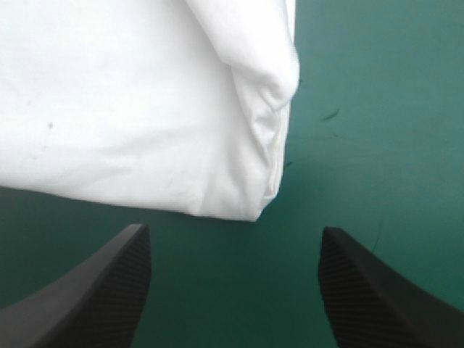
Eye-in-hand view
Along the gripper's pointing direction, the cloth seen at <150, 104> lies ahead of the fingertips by 7cm.
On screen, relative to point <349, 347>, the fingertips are higher.
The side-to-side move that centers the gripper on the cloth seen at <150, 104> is 4cm to the left.
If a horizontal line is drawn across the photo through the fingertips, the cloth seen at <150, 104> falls above it.
